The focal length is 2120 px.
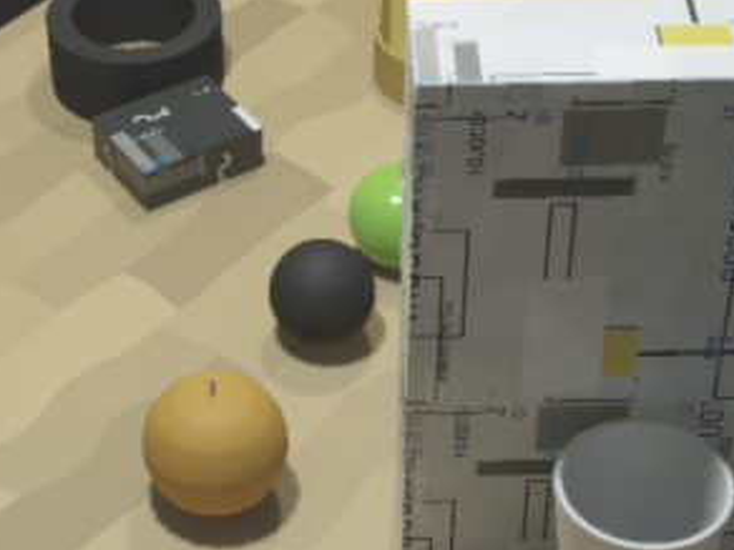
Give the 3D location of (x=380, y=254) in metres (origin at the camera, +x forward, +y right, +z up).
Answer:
(1.149, 0.007, 0.011)

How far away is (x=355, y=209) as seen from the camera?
114.9 centimetres

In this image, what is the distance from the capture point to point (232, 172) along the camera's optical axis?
1.228m

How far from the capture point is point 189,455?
3.250ft

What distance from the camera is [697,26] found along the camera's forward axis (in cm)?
84.9

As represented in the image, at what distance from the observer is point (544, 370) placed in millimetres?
922

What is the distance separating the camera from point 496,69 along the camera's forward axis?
826 millimetres

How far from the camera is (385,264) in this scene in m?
1.158

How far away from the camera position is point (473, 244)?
87.4cm

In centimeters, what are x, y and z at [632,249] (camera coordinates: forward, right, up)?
(87.9, 10.9, 1.0)

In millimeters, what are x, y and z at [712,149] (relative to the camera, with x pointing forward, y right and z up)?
(846, 136, 50)

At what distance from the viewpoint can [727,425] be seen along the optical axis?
3.111 ft
